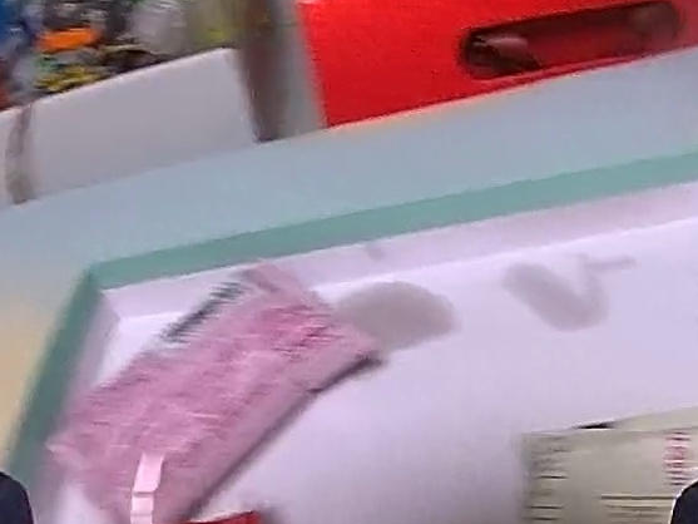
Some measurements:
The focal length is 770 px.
Q: Does the pink packet measure under 3 centimeters across? Answer yes or no.
A: no
Q: Must the pink packet go left or right to be in the horizontal centre of the picture?
A: right
